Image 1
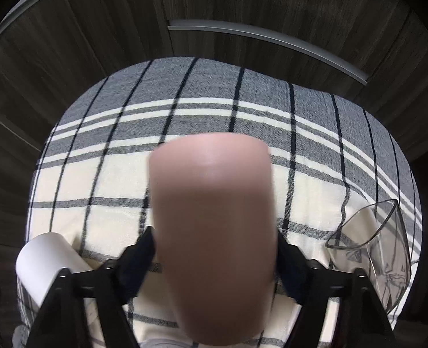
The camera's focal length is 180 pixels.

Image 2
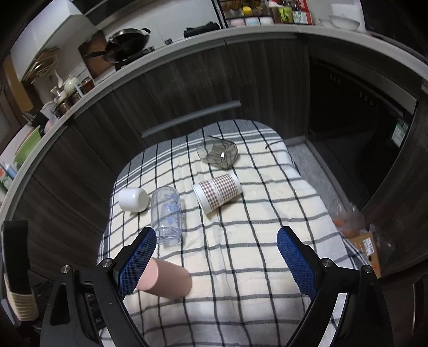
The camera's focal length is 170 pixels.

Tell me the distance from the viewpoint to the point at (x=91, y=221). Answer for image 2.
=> Approx. 73.3cm
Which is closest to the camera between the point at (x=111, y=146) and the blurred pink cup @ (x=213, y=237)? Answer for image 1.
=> The blurred pink cup @ (x=213, y=237)
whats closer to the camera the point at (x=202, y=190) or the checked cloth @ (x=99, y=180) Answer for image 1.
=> The point at (x=202, y=190)
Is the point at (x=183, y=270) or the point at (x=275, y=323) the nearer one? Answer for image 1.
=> The point at (x=183, y=270)
